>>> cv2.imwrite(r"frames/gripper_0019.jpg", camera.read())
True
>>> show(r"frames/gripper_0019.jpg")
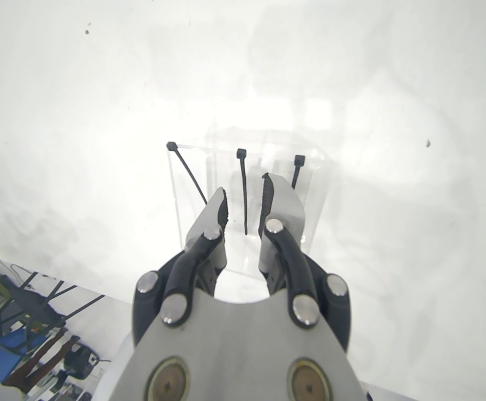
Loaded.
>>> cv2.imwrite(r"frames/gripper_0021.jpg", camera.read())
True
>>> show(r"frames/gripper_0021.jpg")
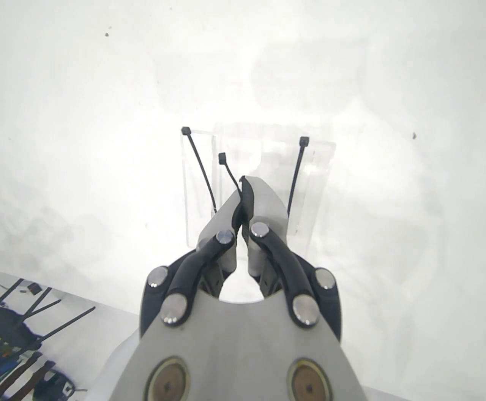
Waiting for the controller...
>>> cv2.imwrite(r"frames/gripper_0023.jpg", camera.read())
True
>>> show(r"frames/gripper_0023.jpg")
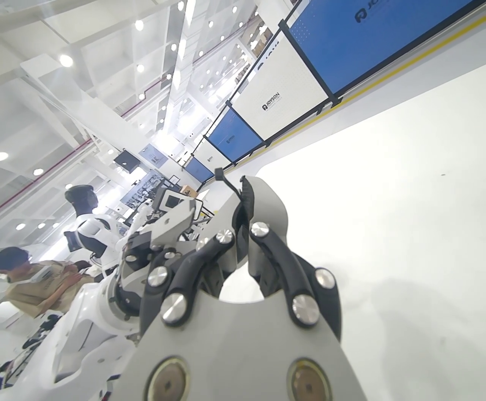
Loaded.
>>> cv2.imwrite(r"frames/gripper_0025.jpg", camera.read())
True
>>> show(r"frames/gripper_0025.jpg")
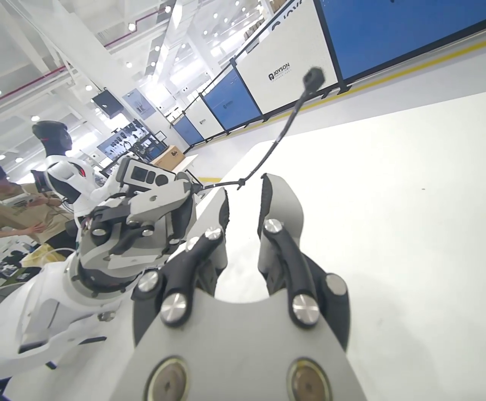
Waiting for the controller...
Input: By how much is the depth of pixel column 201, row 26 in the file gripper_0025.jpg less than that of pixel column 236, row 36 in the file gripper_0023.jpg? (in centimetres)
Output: 100.9
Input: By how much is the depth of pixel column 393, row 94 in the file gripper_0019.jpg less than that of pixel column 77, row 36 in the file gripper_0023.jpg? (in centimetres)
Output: 363.5
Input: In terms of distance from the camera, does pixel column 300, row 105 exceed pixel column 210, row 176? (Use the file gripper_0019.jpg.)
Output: No.
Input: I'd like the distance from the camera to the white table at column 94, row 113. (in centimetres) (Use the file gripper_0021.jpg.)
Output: 16.5
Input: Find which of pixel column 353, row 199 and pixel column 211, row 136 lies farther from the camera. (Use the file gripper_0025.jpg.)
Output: pixel column 211, row 136
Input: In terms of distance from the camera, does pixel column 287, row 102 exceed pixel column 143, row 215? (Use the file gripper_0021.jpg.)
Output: No.
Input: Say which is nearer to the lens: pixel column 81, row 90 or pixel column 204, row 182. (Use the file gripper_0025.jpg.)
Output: pixel column 204, row 182
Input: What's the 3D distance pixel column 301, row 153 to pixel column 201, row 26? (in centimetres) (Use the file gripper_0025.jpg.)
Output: 629.4
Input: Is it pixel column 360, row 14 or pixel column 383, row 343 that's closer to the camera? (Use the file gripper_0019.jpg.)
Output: pixel column 360, row 14
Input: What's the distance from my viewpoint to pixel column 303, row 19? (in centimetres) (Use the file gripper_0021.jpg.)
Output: 10.8
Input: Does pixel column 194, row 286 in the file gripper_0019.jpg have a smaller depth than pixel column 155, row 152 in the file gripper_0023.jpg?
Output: Yes.
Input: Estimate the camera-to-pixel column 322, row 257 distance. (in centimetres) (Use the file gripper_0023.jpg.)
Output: 25.7
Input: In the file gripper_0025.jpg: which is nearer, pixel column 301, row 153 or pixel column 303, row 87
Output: pixel column 301, row 153
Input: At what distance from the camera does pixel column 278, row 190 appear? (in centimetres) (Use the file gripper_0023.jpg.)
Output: 49.2
